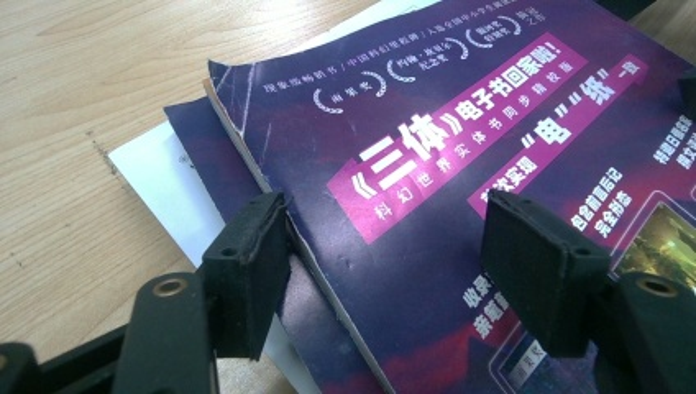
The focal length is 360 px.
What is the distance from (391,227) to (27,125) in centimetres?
17.0

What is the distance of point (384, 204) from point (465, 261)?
0.029m

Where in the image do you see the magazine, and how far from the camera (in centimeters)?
(458,148), 12.1 centimeters

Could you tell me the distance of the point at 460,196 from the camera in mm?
101

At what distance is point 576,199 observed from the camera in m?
0.099

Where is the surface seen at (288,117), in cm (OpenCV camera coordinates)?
(-2.1, -2.7, 12.2)

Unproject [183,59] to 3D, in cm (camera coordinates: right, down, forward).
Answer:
(-8.5, -7.0, 18.2)

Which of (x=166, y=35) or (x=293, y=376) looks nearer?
(x=293, y=376)

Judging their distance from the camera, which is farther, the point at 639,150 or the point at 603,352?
the point at 639,150

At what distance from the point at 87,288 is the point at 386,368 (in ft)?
0.350

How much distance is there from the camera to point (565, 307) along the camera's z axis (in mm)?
63

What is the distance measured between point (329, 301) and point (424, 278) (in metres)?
0.027

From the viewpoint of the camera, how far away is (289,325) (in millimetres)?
86

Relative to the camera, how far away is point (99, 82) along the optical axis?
17.1 centimetres

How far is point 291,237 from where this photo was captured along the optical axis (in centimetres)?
9.6

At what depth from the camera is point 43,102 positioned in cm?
16.4

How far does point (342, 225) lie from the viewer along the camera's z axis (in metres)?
0.096

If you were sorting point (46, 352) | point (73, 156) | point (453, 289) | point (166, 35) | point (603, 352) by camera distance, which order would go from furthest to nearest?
point (166, 35)
point (73, 156)
point (46, 352)
point (453, 289)
point (603, 352)
